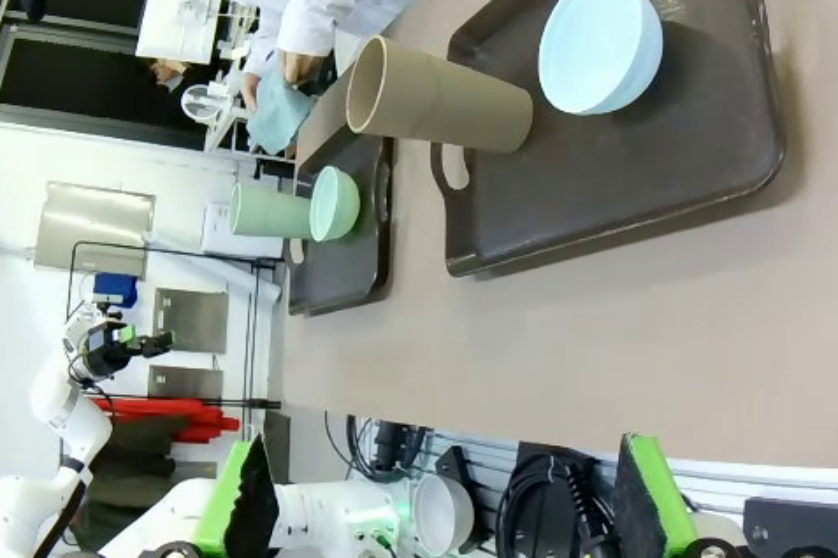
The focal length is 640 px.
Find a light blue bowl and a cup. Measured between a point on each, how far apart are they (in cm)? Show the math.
Light blue bowl: at (599, 42), depth ≈ 44.2 cm
Cup: at (410, 92), depth ≈ 51.7 cm
Difference in the image plane ≈ 14.4 cm
Depth difference = 51.7 - 44.2 = 7.5 cm
Distance = √(difference in the image plane² + depth difference²) = √(14.4² + 7.5²) = 16.2 cm
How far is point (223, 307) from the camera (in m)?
4.304
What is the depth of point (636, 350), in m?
0.458
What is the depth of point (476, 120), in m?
0.558
